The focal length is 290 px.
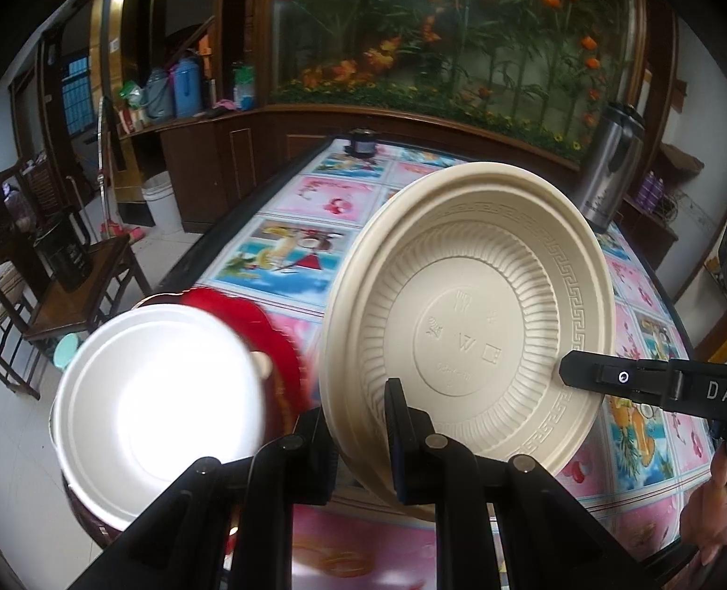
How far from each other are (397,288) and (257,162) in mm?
1515

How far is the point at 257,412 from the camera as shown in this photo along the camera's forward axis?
137 millimetres

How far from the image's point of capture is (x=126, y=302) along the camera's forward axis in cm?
103.1

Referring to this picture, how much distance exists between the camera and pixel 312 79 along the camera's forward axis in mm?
1079

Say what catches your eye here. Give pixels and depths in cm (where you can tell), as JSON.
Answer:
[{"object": "red plate", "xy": [268, 332], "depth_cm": 18.6}, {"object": "steel kettle", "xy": [610, 168]}, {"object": "white bin", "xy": [162, 200], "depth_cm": 141.1}, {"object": "beige plate", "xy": [470, 322], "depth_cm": 13.5}, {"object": "white bowl", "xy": [155, 416]}]

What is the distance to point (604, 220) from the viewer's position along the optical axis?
1.496 feet

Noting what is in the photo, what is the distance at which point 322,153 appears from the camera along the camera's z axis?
564 millimetres

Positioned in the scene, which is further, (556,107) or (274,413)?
(556,107)

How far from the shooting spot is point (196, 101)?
108.1cm

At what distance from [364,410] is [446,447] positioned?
3.5 centimetres

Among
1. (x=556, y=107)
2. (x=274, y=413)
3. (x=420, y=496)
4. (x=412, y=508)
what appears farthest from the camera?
(x=556, y=107)

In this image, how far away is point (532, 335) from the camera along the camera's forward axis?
0.447 feet

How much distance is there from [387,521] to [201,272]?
0.969 ft

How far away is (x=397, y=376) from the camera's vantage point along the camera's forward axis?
0.12m

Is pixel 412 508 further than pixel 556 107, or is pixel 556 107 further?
pixel 556 107

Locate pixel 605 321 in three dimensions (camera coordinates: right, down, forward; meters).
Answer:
(0.123, 0.011, 0.108)

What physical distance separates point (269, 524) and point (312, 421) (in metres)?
0.04

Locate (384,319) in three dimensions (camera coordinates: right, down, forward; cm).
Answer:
(0.9, 1.1, 12.3)
